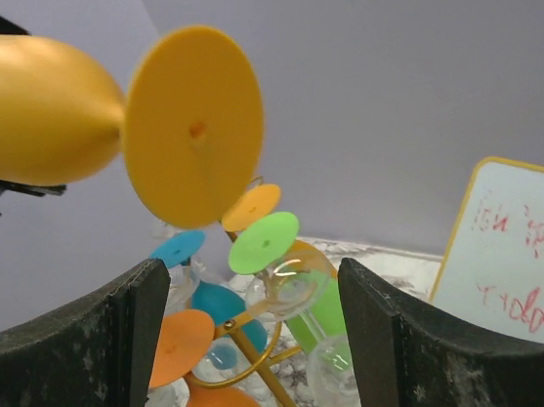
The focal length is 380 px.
(1) From the camera's point of view, which is nearer: the point at (161, 30) or the point at (504, 6)?
Solution: The point at (504, 6).
(2) How far into the scene is the point at (278, 39), counting from the camera?
Solution: 661 mm.
(3) What is the distance between the camera and the point at (253, 98)?
Solution: 153 mm.
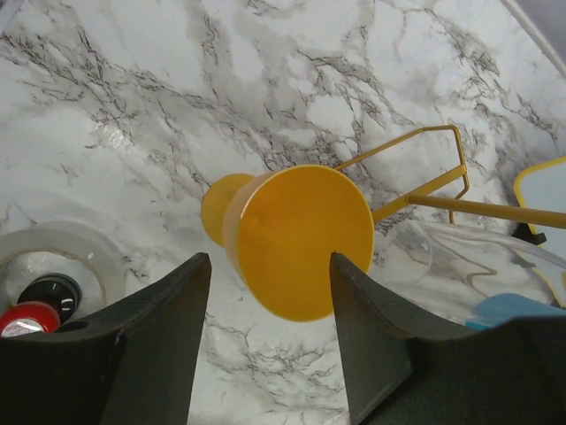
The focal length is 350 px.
(4) From the camera's point of view, which is nearer: the point at (183, 145) or the point at (259, 357)?
Solution: The point at (183, 145).
(5) How far into the scene is the point at (97, 297), counting from the camera?
Solution: 299 mm.
(6) What is the distance between the camera and the point at (423, 14)?
Solution: 388 mm.
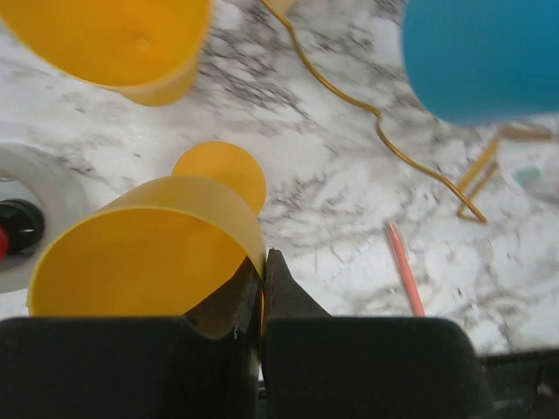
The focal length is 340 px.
(7) From the camera's point of view, which is nearer: the point at (493, 25) or the point at (508, 355)?
Solution: The point at (493, 25).
(8) How far into the scene is the point at (60, 98), counting from the camera?
Solution: 269 mm.
(9) What is the distance between the camera and the point at (273, 242)?
Solution: 342 mm.
